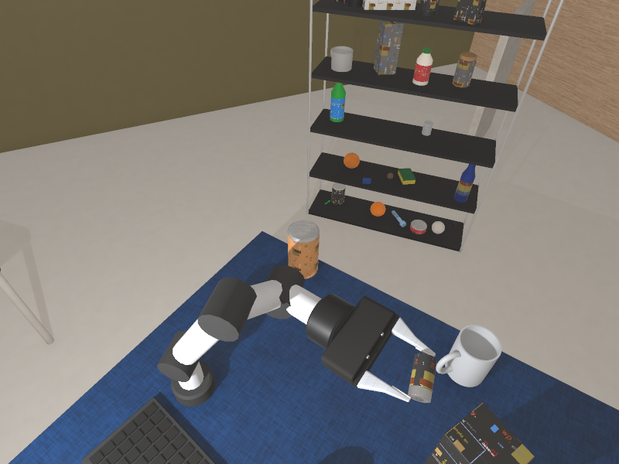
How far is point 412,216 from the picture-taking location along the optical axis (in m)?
2.23

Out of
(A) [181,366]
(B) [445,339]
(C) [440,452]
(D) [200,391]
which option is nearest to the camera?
(C) [440,452]

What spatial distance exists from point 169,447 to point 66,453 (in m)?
0.17

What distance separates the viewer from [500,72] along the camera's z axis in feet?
7.63

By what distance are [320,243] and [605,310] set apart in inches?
52.69

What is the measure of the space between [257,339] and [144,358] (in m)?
0.21

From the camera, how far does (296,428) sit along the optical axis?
26.00 inches

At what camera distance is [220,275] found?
889 millimetres

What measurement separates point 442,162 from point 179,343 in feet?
7.83

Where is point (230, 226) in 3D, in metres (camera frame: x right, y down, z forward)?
(-0.426, -0.027, 2.166)

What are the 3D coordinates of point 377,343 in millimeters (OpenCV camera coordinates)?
(85, 140, 504)

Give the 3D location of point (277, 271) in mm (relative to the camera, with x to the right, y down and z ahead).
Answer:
(-46, 58, 582)

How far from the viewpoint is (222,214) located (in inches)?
88.05

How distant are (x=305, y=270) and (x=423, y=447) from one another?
1.281 ft

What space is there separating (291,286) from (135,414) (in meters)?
0.35

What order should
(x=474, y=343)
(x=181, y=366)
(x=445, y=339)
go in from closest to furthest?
1. (x=181, y=366)
2. (x=474, y=343)
3. (x=445, y=339)

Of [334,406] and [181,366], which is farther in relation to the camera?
[334,406]

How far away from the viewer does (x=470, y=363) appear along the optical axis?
2.195ft

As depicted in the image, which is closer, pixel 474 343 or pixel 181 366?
pixel 181 366

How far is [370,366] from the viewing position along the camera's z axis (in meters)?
0.49

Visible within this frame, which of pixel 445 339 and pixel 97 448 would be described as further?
pixel 445 339

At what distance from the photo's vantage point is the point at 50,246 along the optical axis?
2043 mm

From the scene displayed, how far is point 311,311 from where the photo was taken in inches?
21.10
